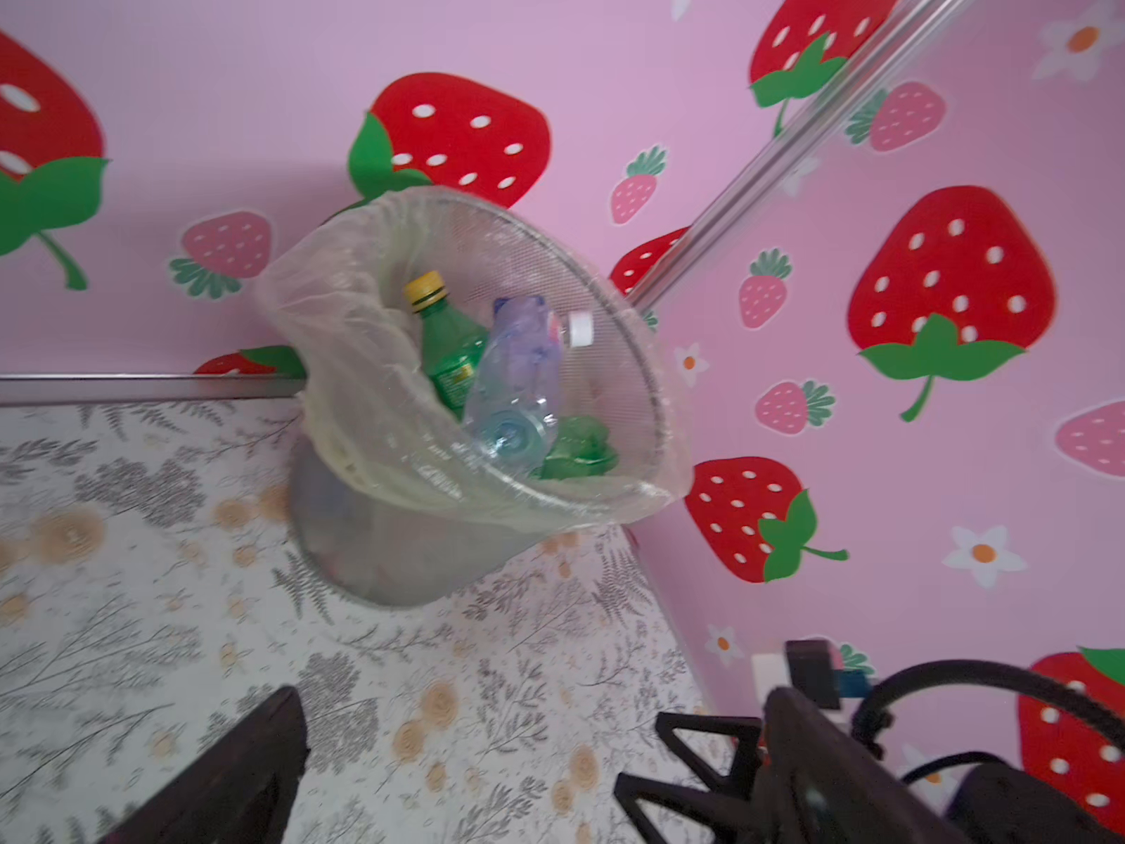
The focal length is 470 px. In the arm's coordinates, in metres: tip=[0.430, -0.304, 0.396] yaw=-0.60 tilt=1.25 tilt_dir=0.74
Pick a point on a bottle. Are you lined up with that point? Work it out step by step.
Bottle: pixel (453, 335)
Where the gripper would land if it went straight down: (230, 841)
Gap right in the picture: about 0.017 m
Gap up in the picture: about 0.280 m
Picture right, in the arm's axes = (cos(yaw), sin(yaw)) = (cos(-0.60), sin(-0.60)) = (0.825, -0.565)
Picture up, in the arm's axes = (-sin(yaw), cos(yaw)) = (0.565, 0.825)
Move = gap right * picture right + gap up * picture up = 0.017 * (0.825, -0.565) + 0.280 * (0.565, 0.825) = (0.172, 0.221) m
New position = tip + move = (0.430, -0.304) + (0.172, 0.221) = (0.602, -0.083) m
Length of the move = sqrt(0.172^2 + 0.221^2) = 0.280 m
Lined up (within 0.02 m)? 0.280 >= 0.02, so no
